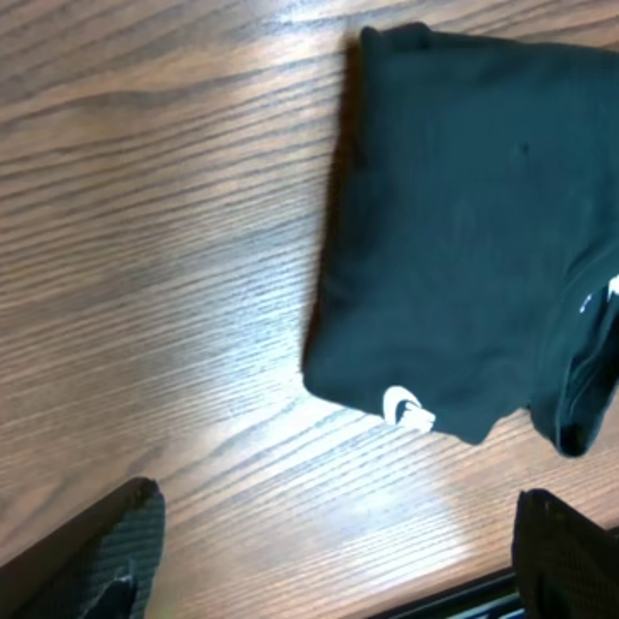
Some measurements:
Horizontally, relative to the small white logo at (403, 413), is the T-shirt at (552, 220) left or right in the picture?
=> Right
in the photo, does the T-shirt at (552, 220) have to go down or up to get to the small white logo?
=> Down
Would the fingertips go beyond being level with the T-shirt at (552, 220) if the gripper moved 0.3 metres the way it points?
=> Yes
